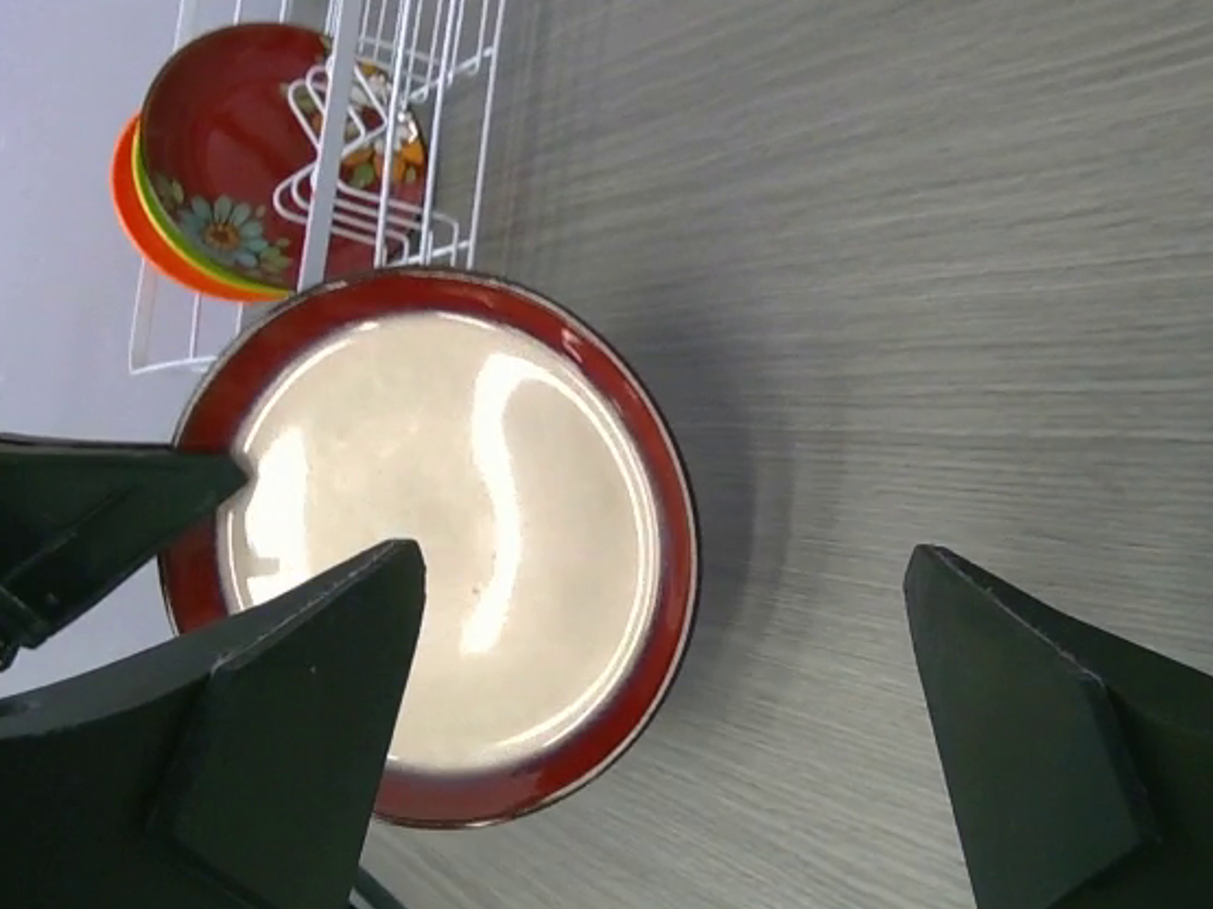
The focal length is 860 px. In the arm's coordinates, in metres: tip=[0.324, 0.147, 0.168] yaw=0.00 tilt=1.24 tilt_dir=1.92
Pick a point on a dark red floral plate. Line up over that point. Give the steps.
Dark red floral plate: pixel (442, 409)
Spot straight below the gripper: (1026, 600)
Error right in the image ~ -0.160 m
Error up in the image ~ 0.068 m
Image right, in the arm's axes = (cos(yaw), sin(yaw)) = (cos(0.00), sin(0.00)) = (1.000, 0.000)
Image up, in the arm's axes = (-sin(yaw), cos(yaw)) = (0.000, 1.000)
Move = error right * image right + error up * image up = -0.160 * (1.000, 0.000) + 0.068 * (0.000, 1.000) = (-0.160, 0.068) m
Target = tip + move = (0.324, 0.147) + (-0.160, 0.068) = (0.164, 0.215) m
Distance to move = sqrt((-0.160)**2 + 0.068**2) = 0.174 m
Lined up to begin with (within 0.02 m)? 0.174 >= 0.02, so no
